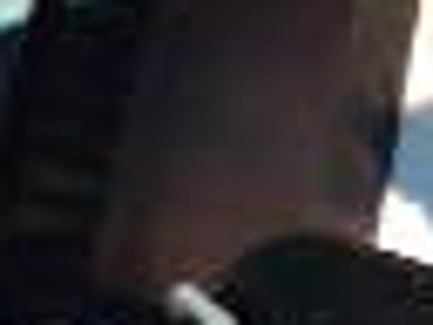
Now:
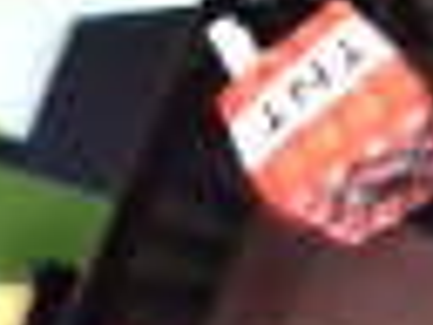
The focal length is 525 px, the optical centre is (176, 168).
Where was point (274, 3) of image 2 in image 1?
out of view
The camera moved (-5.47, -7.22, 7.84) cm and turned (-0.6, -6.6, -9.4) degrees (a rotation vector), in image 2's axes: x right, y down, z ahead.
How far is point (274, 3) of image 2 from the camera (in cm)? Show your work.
In image 1: out of view, so can't triangulate
Depth: about 38.8 cm
